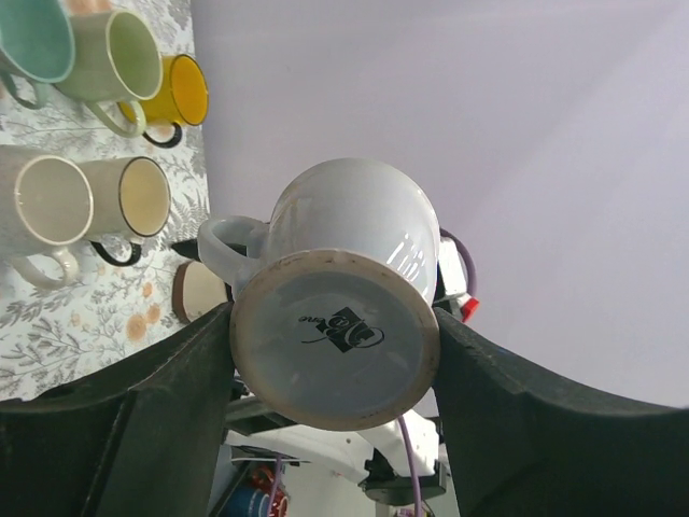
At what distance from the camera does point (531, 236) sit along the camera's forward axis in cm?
69.8

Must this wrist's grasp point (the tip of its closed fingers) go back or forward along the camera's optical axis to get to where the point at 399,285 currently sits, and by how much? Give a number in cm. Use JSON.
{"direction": "back", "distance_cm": 3.1}

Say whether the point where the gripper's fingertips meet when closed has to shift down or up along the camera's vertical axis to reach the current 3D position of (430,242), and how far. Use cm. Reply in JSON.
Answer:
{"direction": "up", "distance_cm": 2.5}

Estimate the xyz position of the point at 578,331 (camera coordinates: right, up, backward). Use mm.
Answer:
(420, -119, -725)

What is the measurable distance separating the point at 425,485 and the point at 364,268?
480mm

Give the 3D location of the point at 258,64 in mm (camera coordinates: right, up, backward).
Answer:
(-133, 342, -724)

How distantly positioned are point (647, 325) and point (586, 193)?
25.1 cm

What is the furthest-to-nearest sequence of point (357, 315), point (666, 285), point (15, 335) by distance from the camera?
point (666, 285)
point (15, 335)
point (357, 315)

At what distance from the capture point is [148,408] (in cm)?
7.4

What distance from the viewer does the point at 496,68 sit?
643mm

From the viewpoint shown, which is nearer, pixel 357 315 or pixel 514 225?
pixel 357 315

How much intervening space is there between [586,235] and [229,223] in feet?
2.17

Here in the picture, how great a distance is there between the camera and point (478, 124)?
26.41 inches

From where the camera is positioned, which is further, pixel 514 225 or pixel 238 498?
pixel 238 498

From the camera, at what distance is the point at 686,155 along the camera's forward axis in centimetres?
61.3

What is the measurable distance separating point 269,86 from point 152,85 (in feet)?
0.94

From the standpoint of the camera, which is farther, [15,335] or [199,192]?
[199,192]

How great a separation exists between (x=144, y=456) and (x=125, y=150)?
0.57 metres

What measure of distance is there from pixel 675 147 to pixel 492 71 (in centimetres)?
28.8

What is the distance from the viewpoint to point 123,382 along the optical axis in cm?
7.8

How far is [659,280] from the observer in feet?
2.20

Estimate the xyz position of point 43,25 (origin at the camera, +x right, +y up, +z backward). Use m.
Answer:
(-0.273, 0.221, -0.389)

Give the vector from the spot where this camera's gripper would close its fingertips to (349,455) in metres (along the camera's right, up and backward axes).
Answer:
(0.019, -0.234, -0.401)

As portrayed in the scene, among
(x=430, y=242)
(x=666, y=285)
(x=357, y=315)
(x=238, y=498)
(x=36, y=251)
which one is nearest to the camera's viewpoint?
(x=357, y=315)

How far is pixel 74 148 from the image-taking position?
476mm

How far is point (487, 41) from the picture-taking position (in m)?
0.64

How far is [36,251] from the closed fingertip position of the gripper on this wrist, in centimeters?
33.5
